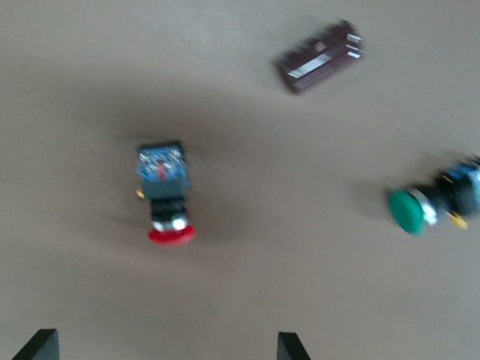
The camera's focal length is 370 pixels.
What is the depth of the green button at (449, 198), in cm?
28.8
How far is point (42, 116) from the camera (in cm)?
29.3
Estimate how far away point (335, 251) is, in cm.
32.9
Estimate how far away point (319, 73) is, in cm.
25.9
